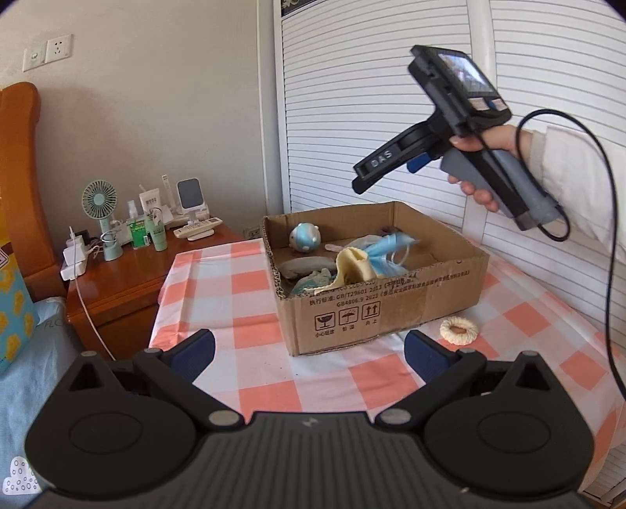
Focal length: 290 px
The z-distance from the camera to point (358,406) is 23.3 centimetres.
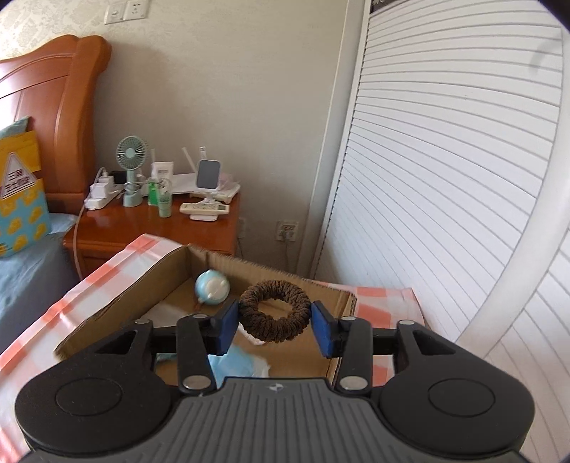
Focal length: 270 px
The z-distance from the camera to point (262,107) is 79.7 centimetres.
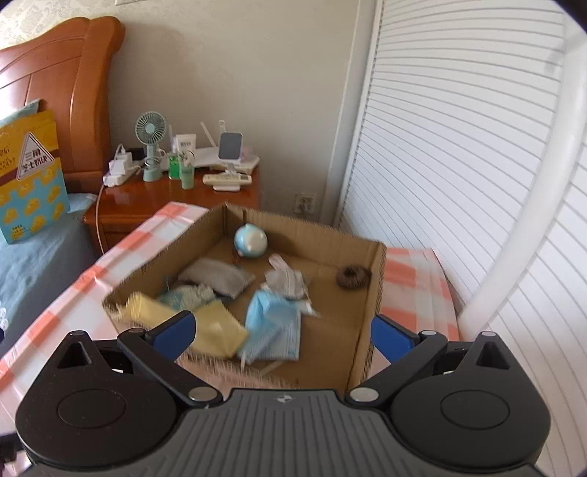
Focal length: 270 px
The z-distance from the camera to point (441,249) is 46.4 centimetres.
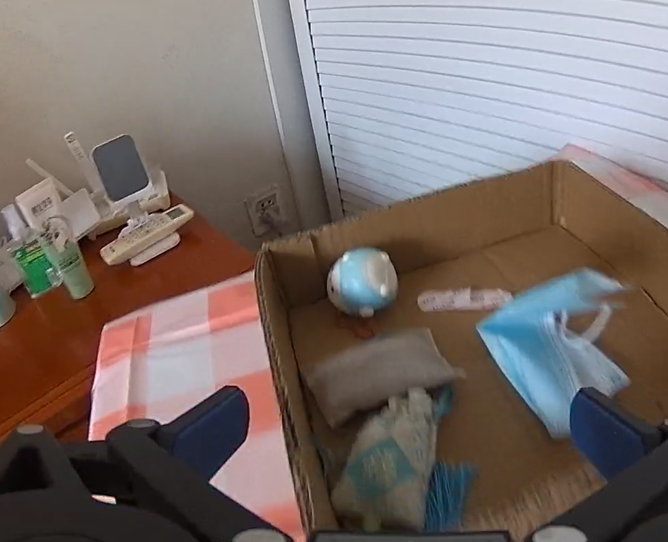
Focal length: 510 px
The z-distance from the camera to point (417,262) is 39.3 centimetres.
